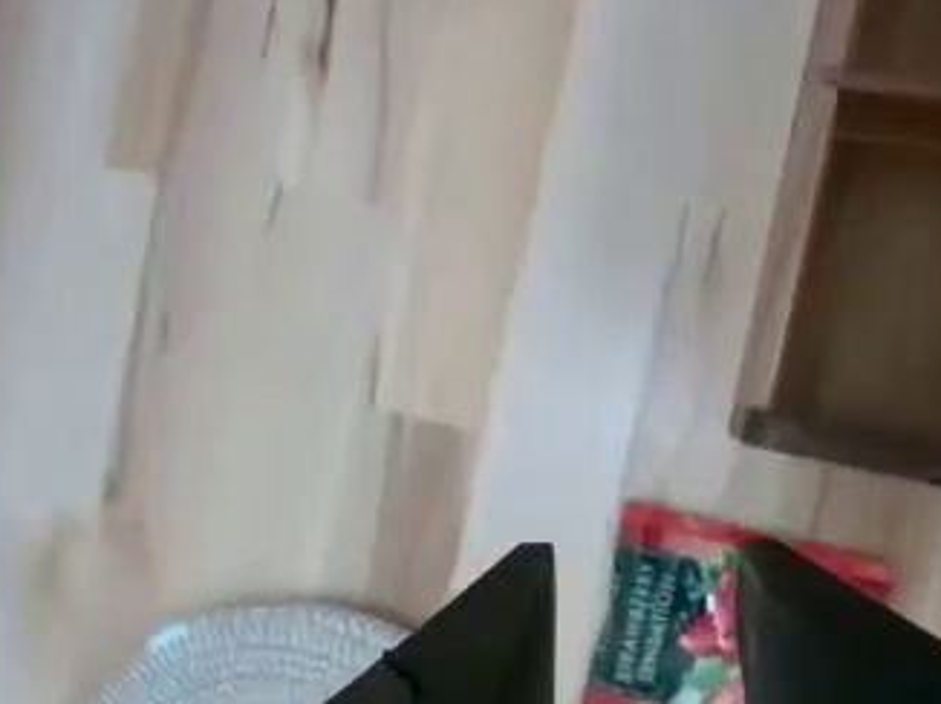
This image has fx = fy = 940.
Suppose a camera move to centre the round white woven disc near column 243, row 665 is too large. Which side of centre will the round white woven disc near column 243, row 665 end up on, left or right? Format: JSON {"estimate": "right"}
If you traced a finger across the picture starting from its left side, would it hit the round white woven disc near column 243, row 665 after the red strawberry sachet near column 665, row 693? Format: JSON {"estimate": "no"}
If this photo were rotated a quarter turn clockwise, which part would the red strawberry sachet near column 665, row 693 end up in, top or bottom? Format: JSON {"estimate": "bottom"}
